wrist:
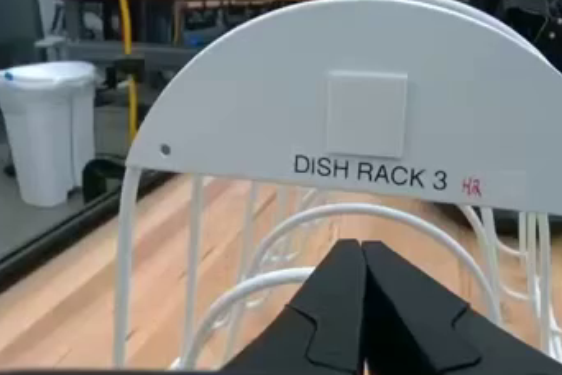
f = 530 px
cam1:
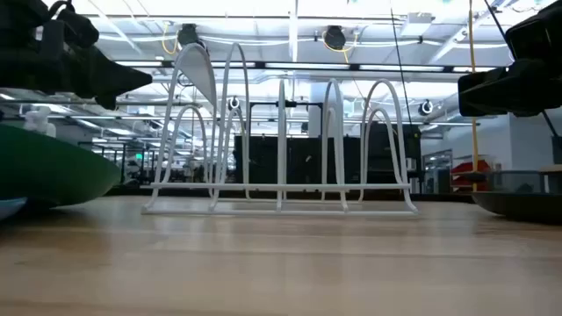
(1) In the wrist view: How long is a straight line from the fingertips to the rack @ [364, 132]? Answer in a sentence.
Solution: Measured from the fingertips, the rack @ [364, 132] is 4.4 centimetres away.
